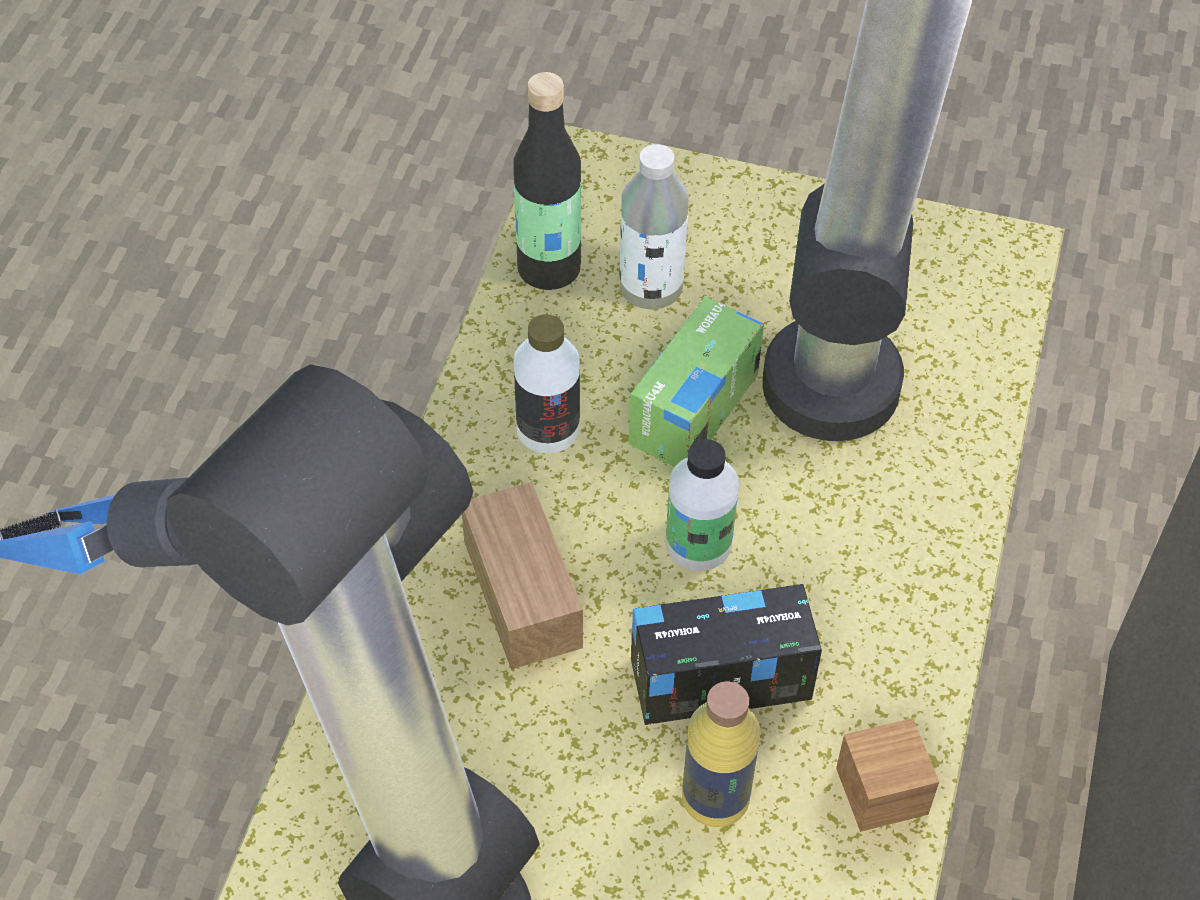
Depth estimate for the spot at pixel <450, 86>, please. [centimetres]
301 centimeters

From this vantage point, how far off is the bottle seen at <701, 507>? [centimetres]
156 centimeters

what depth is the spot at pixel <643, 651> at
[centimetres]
149 centimeters

